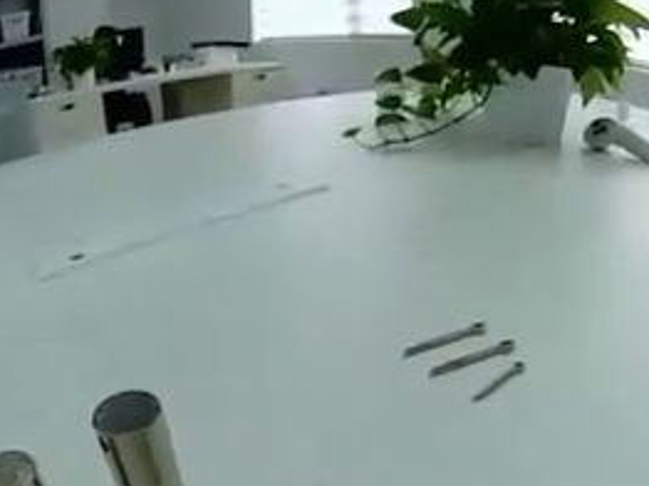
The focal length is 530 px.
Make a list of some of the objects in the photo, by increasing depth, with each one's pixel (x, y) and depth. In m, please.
1. white desk: [78, 115], 2.472 m
2. green potted plant: [80, 60], 2.771 m

